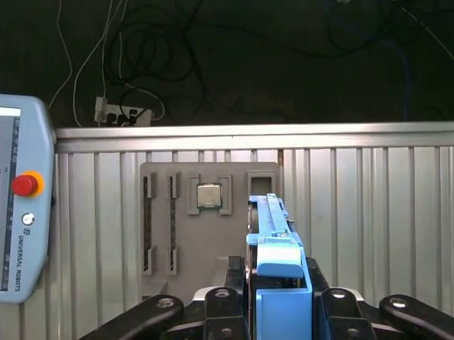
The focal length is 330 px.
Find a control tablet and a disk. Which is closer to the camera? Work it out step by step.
Control tablet: pixel (15, 207), depth: about 45.7 cm
Disk: pixel (270, 228), depth: about 16.9 cm
Compare the depths: 16.9 < 45.7
Closer to the camera: disk
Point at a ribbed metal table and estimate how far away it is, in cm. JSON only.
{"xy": [405, 215], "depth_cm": 49.5}
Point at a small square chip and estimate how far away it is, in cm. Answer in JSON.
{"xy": [208, 196], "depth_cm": 47.3}
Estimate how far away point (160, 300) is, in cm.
10.6
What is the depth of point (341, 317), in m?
0.099
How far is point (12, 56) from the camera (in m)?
1.324
